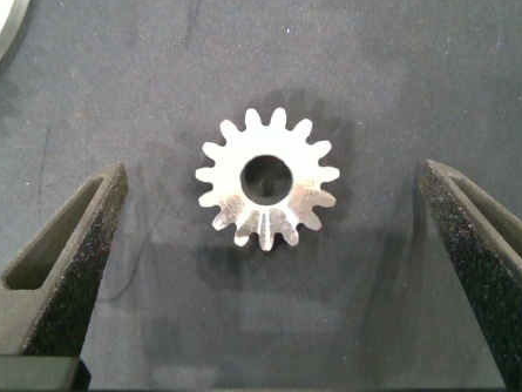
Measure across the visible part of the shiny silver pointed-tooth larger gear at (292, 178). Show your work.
True span ~ 3.7 cm
Edges: (207, 182), (338, 176)
Span in the image = sqrt((338 - 207)**2 + (182 - 176)**2) = 131 px
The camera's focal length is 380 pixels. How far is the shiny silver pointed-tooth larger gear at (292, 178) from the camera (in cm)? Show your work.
Depth = focal length * true span / span in the image = 380 * 3.7 / 131 = 10.7 cm
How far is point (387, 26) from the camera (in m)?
0.125
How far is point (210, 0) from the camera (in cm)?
13.0
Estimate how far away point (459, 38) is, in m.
0.124
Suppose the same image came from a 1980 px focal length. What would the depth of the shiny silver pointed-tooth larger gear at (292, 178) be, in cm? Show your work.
Depth = focal length * true span / span in the image = 1980 * 3.7 / 131 = 55.9 cm
